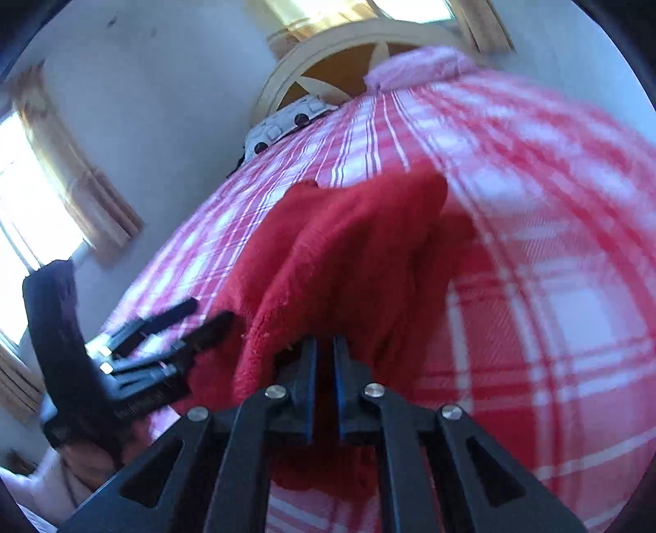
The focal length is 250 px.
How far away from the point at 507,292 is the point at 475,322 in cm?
3.1

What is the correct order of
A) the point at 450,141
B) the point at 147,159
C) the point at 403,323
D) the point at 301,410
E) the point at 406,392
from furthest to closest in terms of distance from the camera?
the point at 147,159 → the point at 450,141 → the point at 403,323 → the point at 406,392 → the point at 301,410

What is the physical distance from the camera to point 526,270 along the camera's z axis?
0.123 metres

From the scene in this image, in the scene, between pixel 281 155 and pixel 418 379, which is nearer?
pixel 418 379

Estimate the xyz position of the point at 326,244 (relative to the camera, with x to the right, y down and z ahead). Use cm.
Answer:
(0.3, -1.9, 13.7)

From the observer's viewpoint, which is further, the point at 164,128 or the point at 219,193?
the point at 164,128

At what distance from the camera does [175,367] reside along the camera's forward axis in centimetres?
12.0

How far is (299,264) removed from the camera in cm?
13.6

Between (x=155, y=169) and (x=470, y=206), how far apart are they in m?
1.996

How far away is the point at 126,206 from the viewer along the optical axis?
4.037 ft

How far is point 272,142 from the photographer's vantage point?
1209 millimetres

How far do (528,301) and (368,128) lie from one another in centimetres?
60.2

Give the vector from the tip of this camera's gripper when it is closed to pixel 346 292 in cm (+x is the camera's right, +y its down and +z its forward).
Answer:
(1.3, -2.9, 0.3)

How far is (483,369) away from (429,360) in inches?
1.25

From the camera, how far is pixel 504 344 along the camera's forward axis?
0.104 m

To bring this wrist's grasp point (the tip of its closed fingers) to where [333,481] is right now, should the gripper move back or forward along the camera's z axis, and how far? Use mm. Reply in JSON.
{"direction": "back", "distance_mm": 34}

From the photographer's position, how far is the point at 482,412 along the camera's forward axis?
0.286 ft

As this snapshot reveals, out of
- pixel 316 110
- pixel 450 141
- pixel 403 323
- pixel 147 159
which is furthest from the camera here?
pixel 147 159

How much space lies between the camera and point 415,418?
7.1 cm

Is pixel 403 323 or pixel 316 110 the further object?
pixel 316 110

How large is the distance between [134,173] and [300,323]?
1911 millimetres

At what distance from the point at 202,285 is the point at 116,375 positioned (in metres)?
0.274

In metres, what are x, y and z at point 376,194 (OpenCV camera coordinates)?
(0.038, -0.058, 0.162)

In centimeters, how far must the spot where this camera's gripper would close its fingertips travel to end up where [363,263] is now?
5.1

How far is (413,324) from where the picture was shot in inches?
5.61

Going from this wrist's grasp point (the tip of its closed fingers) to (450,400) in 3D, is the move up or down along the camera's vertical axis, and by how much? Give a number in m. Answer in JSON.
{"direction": "down", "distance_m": 0.023}

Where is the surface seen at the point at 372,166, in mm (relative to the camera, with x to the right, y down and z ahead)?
(82, -177, 359)
